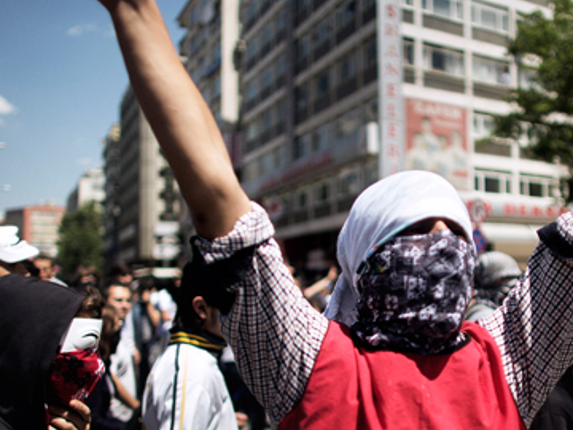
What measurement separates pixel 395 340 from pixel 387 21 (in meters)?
27.9

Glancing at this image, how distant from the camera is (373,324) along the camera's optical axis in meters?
1.25

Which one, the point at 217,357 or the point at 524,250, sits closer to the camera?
the point at 217,357

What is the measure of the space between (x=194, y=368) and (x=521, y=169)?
29154mm

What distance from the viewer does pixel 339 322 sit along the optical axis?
1.39 metres

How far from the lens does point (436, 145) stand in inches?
1046

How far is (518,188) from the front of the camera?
28999mm

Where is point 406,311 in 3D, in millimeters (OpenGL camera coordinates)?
(241, -194, -1205)

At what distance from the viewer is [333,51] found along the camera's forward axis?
31440 millimetres

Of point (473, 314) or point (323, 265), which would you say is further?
point (323, 265)

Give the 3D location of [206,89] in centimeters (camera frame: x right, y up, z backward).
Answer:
(-614, 986, -5188)

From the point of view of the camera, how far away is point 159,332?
21.7 ft

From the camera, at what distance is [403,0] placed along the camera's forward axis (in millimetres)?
27731

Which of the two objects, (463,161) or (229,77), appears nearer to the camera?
(463,161)

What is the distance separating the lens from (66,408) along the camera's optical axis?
6.63 ft

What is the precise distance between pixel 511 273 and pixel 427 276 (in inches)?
75.2

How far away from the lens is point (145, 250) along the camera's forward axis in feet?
228

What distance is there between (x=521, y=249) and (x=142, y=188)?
52.3 m

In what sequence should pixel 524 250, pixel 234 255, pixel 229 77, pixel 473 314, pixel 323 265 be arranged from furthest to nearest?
pixel 229 77 > pixel 323 265 > pixel 524 250 > pixel 473 314 > pixel 234 255

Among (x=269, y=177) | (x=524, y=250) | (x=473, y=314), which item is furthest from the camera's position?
(x=269, y=177)

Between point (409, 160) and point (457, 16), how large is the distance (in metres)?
7.40

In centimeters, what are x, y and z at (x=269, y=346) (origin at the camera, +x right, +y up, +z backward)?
(-3, -26, -119)

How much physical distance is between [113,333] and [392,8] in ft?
83.6
